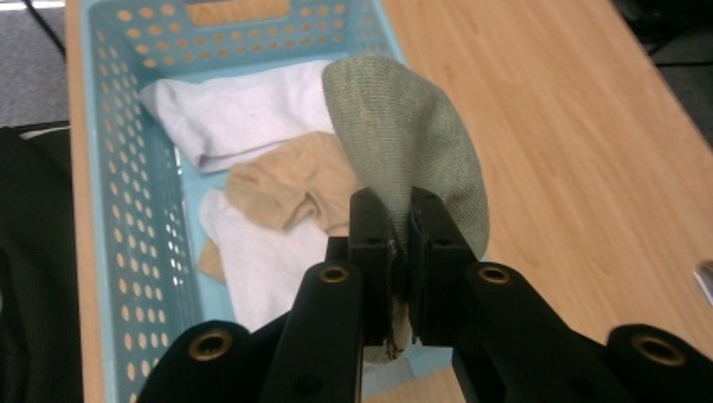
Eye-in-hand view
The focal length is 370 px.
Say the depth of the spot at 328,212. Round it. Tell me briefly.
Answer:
Seen from the camera, the spot at 328,212 lies at a depth of 28cm.
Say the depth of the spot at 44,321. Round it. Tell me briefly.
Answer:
Seen from the camera, the spot at 44,321 lies at a depth of 26cm.
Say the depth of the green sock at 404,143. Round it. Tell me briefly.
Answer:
Seen from the camera, the green sock at 404,143 lies at a depth of 10cm.
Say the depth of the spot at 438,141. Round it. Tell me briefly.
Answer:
Seen from the camera, the spot at 438,141 lies at a depth of 13cm.
